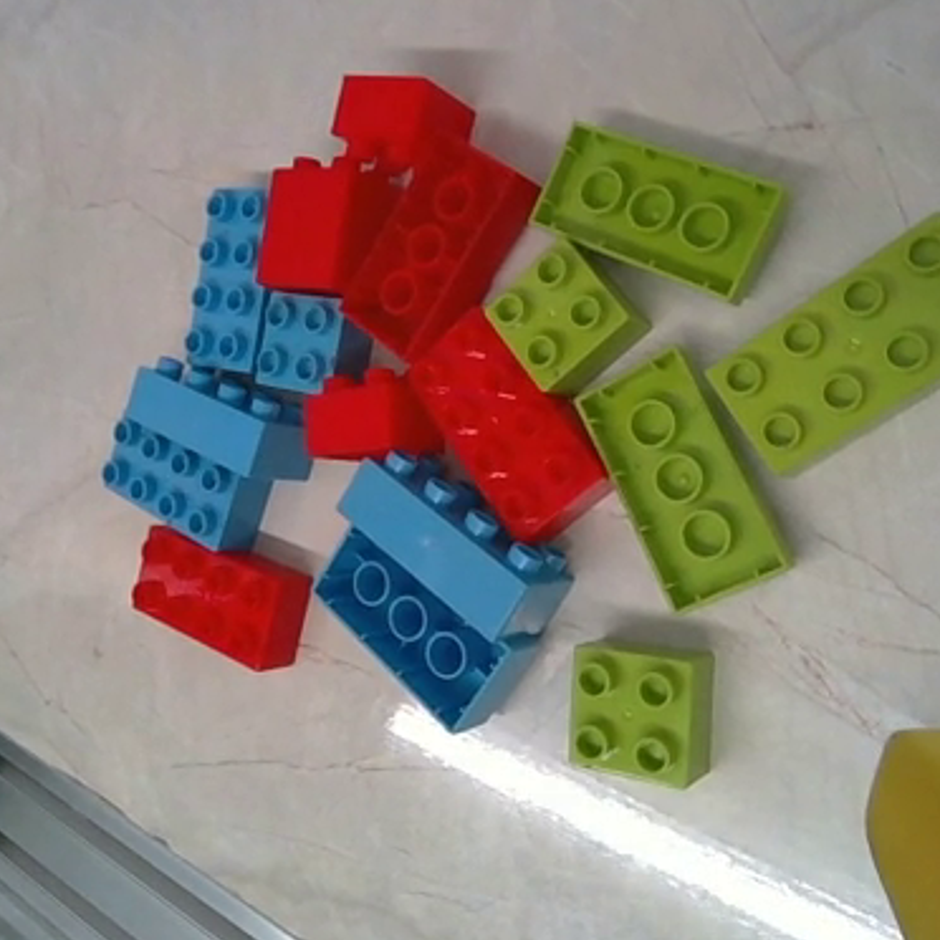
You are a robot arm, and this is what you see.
Prompt: Two claims: the narrower lime brick at <567, 322> is to the left of the lime green brick at <921, 309>, or the narrower lime brick at <567, 322> is to the right of the lime green brick at <921, 309>, from the camera's view. Which direction appears in the true claim: right or left?
Response: Left

Prompt: If we want the lime green brick at <921, 309> and the narrower lime brick at <567, 322> less likely to touch, which way should the narrower lime brick at <567, 322> be nudged sideways in the picture, left or right?
Response: Left

